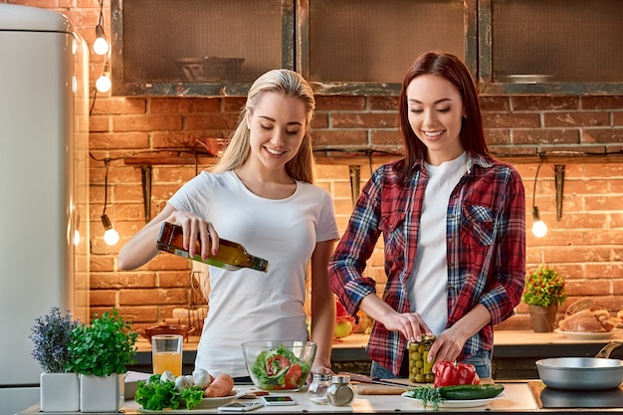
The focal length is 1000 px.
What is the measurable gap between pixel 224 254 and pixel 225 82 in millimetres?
1888

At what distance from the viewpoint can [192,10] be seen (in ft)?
13.9

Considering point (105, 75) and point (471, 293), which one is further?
point (105, 75)

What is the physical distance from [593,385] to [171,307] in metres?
2.56

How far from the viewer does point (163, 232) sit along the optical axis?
2.37 meters

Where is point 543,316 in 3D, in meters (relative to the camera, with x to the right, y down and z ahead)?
(0.99, 0.46, 4.23)

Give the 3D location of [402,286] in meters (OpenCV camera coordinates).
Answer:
(0.24, 0.21, 2.68)

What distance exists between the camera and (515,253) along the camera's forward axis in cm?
269

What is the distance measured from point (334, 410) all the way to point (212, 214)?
35.0 inches

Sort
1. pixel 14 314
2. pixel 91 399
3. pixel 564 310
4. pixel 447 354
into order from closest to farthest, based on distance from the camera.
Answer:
pixel 91 399
pixel 447 354
pixel 14 314
pixel 564 310

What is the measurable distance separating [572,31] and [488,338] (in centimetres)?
206

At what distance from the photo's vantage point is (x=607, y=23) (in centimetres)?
432

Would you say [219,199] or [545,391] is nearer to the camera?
[545,391]

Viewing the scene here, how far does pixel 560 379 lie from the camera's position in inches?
88.0

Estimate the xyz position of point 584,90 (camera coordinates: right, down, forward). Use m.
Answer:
(1.18, -0.51, 4.29)

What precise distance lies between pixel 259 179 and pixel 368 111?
1.70 meters

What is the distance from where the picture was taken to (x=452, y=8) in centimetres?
426

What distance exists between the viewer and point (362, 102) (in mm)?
4465

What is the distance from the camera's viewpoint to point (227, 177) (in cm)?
284

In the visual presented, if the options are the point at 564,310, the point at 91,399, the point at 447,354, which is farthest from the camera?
the point at 564,310

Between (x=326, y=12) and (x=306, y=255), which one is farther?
(x=326, y=12)

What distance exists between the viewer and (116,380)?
212cm

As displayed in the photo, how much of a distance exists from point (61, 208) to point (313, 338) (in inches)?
55.4
